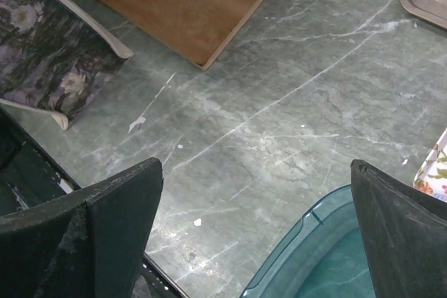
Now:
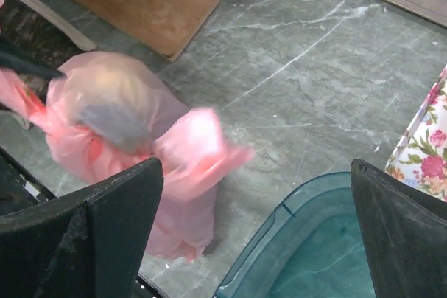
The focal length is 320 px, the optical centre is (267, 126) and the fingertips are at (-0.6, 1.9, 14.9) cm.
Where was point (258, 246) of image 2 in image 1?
[283, 253]
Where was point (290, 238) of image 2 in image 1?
[315, 248]
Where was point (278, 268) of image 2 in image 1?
[302, 277]
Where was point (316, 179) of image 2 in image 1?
[341, 189]
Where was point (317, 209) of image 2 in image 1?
[342, 219]
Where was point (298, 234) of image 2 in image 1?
[323, 244]
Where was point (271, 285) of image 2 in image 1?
[294, 294]
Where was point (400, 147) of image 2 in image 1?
[429, 161]
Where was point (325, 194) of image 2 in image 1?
[350, 204]
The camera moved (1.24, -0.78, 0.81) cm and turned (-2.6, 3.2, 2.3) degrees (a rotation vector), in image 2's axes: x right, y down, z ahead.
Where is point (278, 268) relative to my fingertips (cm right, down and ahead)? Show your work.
In image 1: (302, 277)
Lens distortion: small
Without the rotation = (302, 277) rotated by (2.6, -3.2, -2.3) degrees = (289, 258)
Parallax in x = 289 - 278 = 11 px
Pixels from centre = 289 - 267 = 22 px
Depth = (focal length * move right - pixels from centre * move ahead) / parallax = (320 * 1.24 - 22 * 0.81) / 11 = (396.8 - 17.82) / 11 = 378.98 / 11 = 34.5 cm
Right of the camera = (x - centre x) * depth / focal length = (278 - 267) * 34.5 / 320 = 1.2 cm
Down from the camera = (y - centre y) * depth / focal length = (268 - 126) * 34.5 / 320 = 15.3 cm
From the fingertips = (right, down, depth) - fingertips = (1.2, 15.3, 34.5) - (-0.6, 1.9, 14.9) = (1.8, 13.4, 19.6) cm
Between the fingers? no
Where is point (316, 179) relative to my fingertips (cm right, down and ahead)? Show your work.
In image 1: (341, 189)
Lens distortion: small
Without the rotation = (341, 189) rotated by (2.6, -3.2, -2.3) degrees = (324, 171)
Parallax in x = 324 - 316 = 8 px, too small to triangulate
Depth by eye ≈ 29.6 cm
Right of the camera = (x - centre x) * depth / focal length = (316 - 267) * 29.6 / 320 = 4.5 cm
Down from the camera = (y - centre y) * depth / focal length = (179 - 126) * 29.6 / 320 = 4.9 cm
From the fingertips = (right, down, depth) - fingertips = (4.5, 4.9, 29.6) - (-0.6, 1.9, 14.9) = (5.1, 3.0, 14.7) cm
Between the fingers? no
